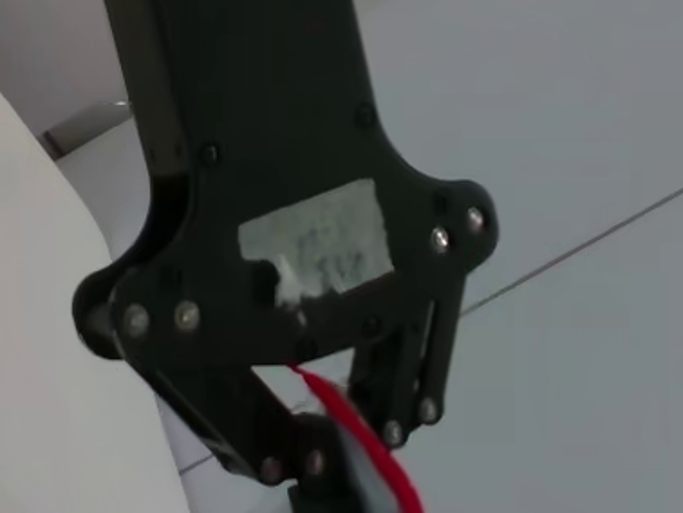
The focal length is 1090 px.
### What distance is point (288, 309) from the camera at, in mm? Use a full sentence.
In camera coordinates, point (288, 309) has a depth of 184 millimetres.

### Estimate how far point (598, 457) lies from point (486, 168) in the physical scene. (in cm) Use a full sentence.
A straight line from point (486, 168) to point (598, 457) would be 21.6 centimetres long.

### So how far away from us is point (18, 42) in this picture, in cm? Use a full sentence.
Point (18, 42) has a depth from the camera of 82.8 centimetres.

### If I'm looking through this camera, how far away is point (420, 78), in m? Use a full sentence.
Point (420, 78) sits 0.773 metres from the camera.

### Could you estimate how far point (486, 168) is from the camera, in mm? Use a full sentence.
The range from the camera to point (486, 168) is 705 millimetres.

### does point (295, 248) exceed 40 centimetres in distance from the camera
nope

